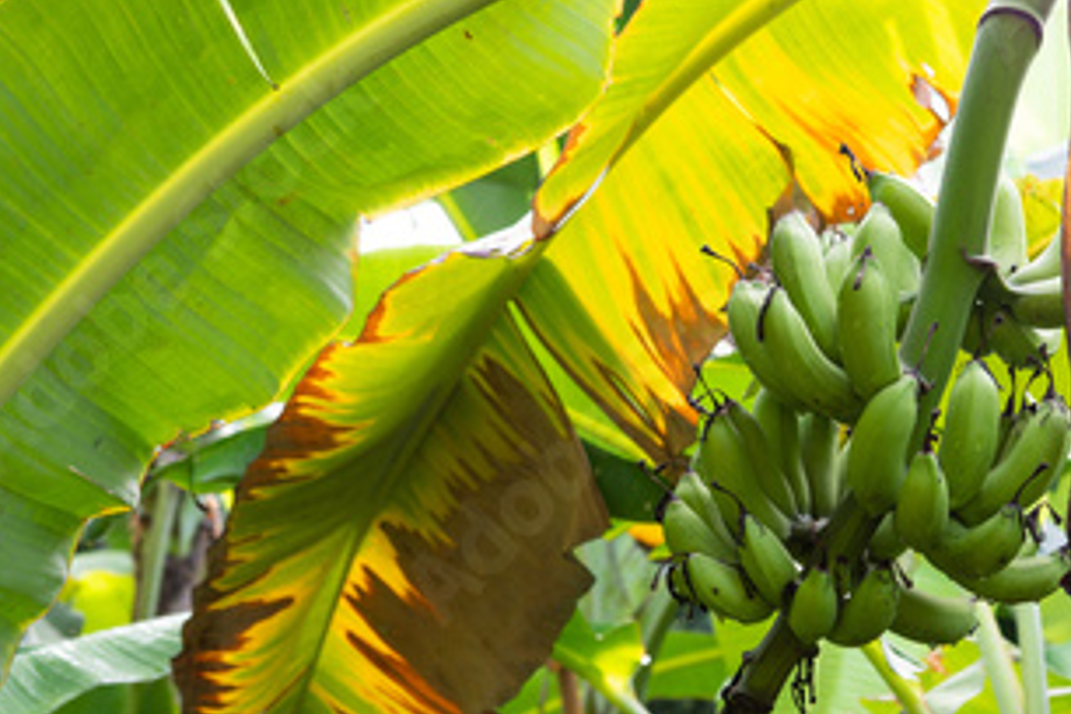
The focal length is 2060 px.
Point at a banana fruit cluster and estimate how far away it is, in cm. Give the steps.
Pixel: (873, 432)
Edge pixels: (764, 621), (1016, 190)
Size in the image = √((1016 − 764)² + (621 − 190)²) = 499 px
Real size ≈ 36.8 cm
Depth = focal length × real size ÷ size in the image = 2060 × 36.8 ÷ 499 = 151.9 cm
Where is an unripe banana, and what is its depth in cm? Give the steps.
Pixel: (869, 327)
Edge pixels: (866, 253), (873, 393)
Size in the image = √((873 − 866)² + (393 − 253)²) = 140 px
Real size ≈ 10.0 cm
Depth = focal length × real size ÷ size in the image = 2060 × 10.0 ÷ 140 = 147.1 cm
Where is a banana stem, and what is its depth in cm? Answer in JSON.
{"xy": [978, 152], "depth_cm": 145.3}
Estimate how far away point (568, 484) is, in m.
1.93
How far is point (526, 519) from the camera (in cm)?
193.9
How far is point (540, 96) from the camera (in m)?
1.79
